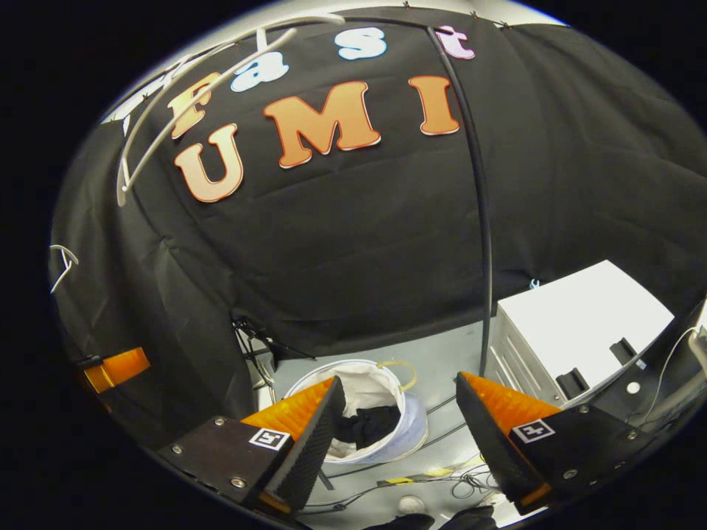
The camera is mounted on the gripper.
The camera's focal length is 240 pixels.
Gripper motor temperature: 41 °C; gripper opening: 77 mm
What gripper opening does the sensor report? 77 mm
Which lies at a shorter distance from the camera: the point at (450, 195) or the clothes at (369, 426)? The clothes at (369, 426)
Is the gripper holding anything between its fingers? No, it's empty.
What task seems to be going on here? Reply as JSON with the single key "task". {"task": "handling black cloth at a laundry basket"}
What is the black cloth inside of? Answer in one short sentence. The black cloth is inside a round, light-coloured fabric basket.
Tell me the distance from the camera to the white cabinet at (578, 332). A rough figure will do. 37 centimetres
